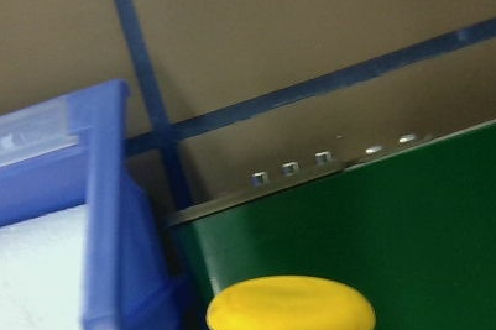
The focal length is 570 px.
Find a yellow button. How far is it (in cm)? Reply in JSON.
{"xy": [295, 321], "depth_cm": 13.9}
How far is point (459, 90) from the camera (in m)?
0.284
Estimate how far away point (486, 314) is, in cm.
22.4
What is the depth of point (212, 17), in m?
0.288
